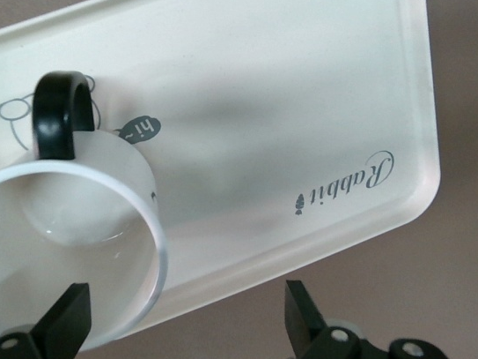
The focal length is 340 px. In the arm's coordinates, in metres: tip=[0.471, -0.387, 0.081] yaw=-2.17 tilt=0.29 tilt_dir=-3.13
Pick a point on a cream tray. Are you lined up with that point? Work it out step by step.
Cream tray: at (296, 77)
Going straight down, the gripper lands at: (175, 210)
Gap right in the image ≈ 0.088 m
Gap up in the image ≈ 0.089 m
Image right, in the arm's axes = (cos(yaw), sin(yaw)) = (cos(-2.17), sin(-2.17)) = (-0.564, -0.826)
Image up, in the arm's axes = (-sin(yaw), cos(yaw)) = (0.826, -0.564)
Move = gap right · image right + gap up · image up = 0.088 · (-0.564, -0.826) + 0.089 · (0.826, -0.564) = (0.024, -0.123) m
New position = tip + move = (0.471, -0.387) + (0.024, -0.123) = (0.495, -0.510) m
Length of the move = √(0.024² + (-0.123)²) = 0.125 m
Lined up (within 0.02 m)? 0.125 ≥ 0.02, so no
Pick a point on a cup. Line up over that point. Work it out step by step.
Cup: at (48, 236)
Going straight down, the gripper lands at: (175, 210)
Gap right in the image ≈ -0.086 m
Gap up in the image ≈ -0.009 m
Image right, in the arm's axes = (cos(yaw), sin(yaw)) = (cos(-2.17), sin(-2.17)) = (-0.564, -0.826)
Image up, in the arm's axes = (-sin(yaw), cos(yaw)) = (0.826, -0.564)
Move = gap right · image right + gap up · image up = -0.086 · (-0.564, -0.826) + (-0.009) · (0.826, -0.564) = (0.041, 0.076) m
New position = tip + move = (0.471, -0.387) + (0.041, 0.076) = (0.512, -0.311) m
Length of the move = √(0.041² + 0.076²) = 0.086 m
Lined up to begin with (within 0.02 m)? 0.086 ≥ 0.02, so no
